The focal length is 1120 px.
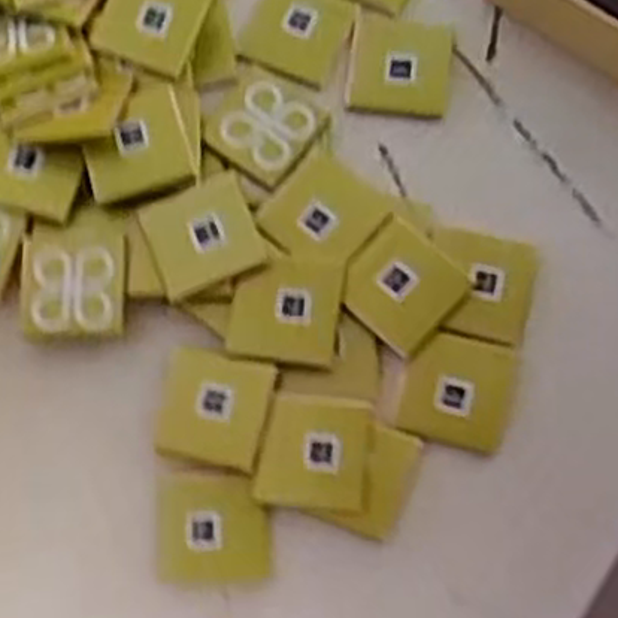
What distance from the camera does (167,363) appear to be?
378mm

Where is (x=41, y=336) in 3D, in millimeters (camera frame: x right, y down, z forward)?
(-92, 9, 379)

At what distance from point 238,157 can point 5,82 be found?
0.284 feet

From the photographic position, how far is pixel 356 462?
14.46 inches

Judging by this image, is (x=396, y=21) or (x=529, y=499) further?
(x=396, y=21)

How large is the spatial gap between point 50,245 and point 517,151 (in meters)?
0.169

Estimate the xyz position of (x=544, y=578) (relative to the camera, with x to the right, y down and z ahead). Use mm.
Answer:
(75, 86, 359)

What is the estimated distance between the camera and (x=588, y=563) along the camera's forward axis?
14.16 inches

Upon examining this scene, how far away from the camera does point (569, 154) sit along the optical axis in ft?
1.314

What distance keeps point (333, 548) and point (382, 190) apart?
0.126m

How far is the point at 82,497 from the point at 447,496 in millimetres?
121

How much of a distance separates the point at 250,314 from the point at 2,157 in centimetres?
10.5

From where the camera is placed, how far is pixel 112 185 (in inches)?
15.16

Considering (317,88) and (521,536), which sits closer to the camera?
(521,536)

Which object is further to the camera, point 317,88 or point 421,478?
point 317,88

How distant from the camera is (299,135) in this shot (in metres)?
0.398

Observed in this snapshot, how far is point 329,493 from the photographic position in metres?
0.365

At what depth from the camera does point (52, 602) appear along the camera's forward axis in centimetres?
36.1

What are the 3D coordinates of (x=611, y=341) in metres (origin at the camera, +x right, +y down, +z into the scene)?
(0.102, 0.011, 0.380)

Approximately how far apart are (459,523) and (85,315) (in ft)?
0.465

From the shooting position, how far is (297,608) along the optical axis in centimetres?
35.9
